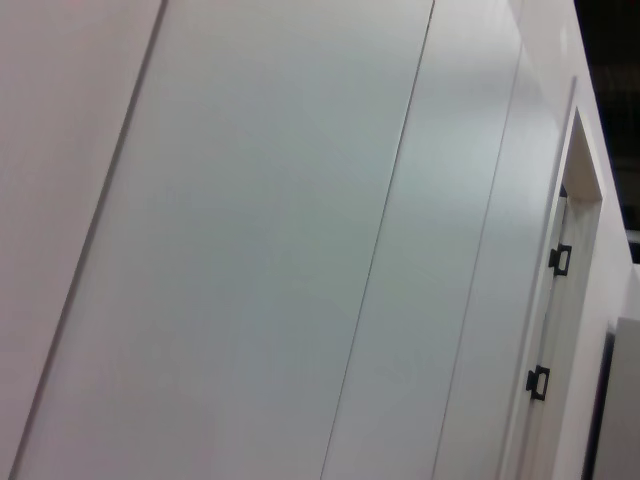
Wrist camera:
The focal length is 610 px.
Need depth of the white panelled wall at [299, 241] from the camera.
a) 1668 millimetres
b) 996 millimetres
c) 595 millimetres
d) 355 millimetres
c)
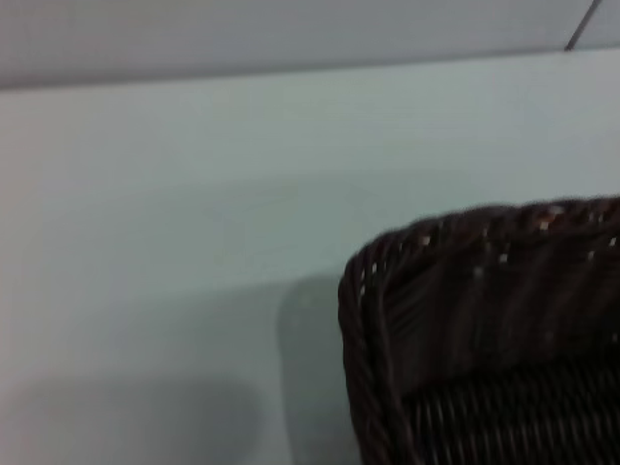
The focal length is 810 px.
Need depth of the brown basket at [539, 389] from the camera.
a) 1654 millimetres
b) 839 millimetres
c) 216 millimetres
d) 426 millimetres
d)
